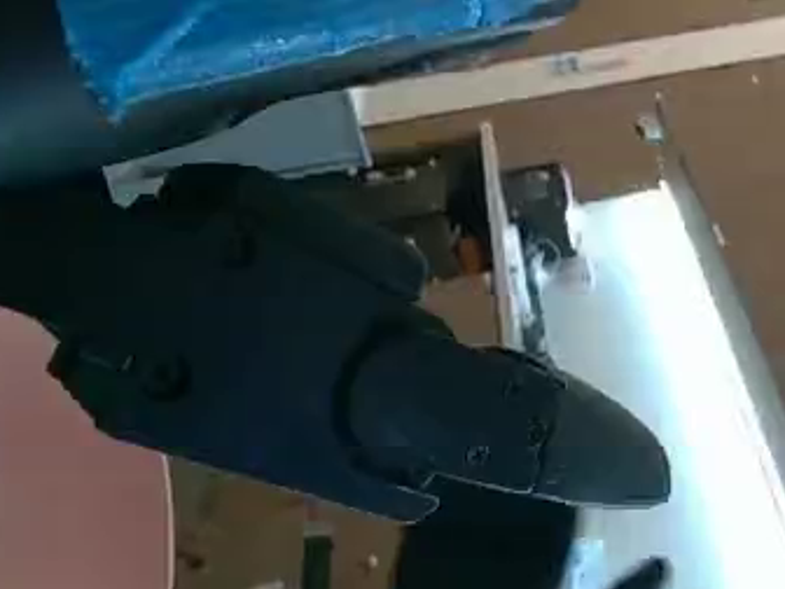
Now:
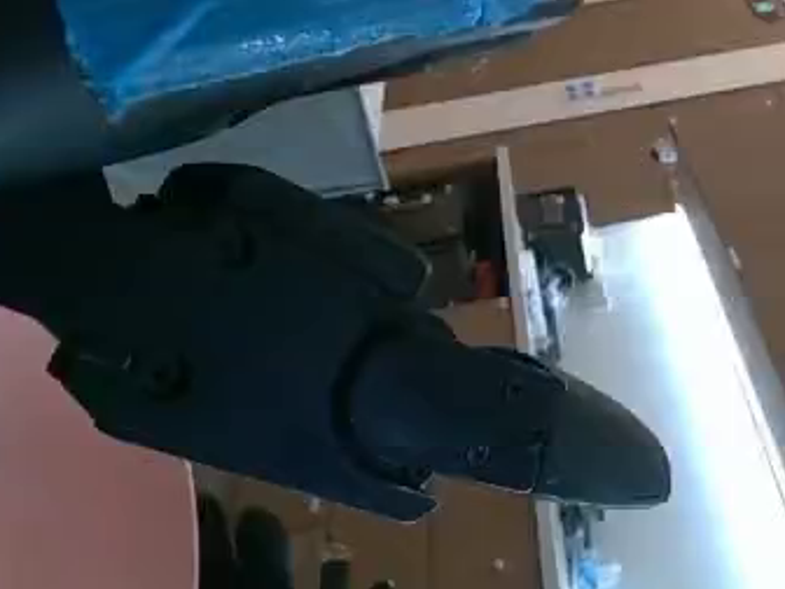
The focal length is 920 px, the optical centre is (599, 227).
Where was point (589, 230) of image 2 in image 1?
[574, 206]
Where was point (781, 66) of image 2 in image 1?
[767, 43]
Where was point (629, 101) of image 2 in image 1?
[614, 77]
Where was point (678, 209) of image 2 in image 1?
[663, 186]
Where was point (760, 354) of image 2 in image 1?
[744, 331]
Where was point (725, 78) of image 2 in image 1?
[711, 54]
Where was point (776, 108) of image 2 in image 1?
[762, 85]
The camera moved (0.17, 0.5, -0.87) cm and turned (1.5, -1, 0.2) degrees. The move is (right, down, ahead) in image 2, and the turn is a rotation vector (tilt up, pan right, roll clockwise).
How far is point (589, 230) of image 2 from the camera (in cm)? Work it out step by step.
Same point in image 1: (574, 206)
Lens distortion: small
Without the rotation = (574, 206) rotated by (-1.5, 1, -0.2) degrees = (590, 230)
Parallax in x = 590 - 589 = 1 px, too small to triangulate
Estimated depth: about 326.3 cm
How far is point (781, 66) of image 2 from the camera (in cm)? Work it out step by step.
Same point in image 1: (767, 43)
Lens distortion: small
Without the rotation = (767, 43) rotated by (-1.5, 1, -0.2) degrees = (782, 67)
Parallax in x = 782 - 781 = 1 px, too small to triangulate
Estimated depth: about 401.2 cm
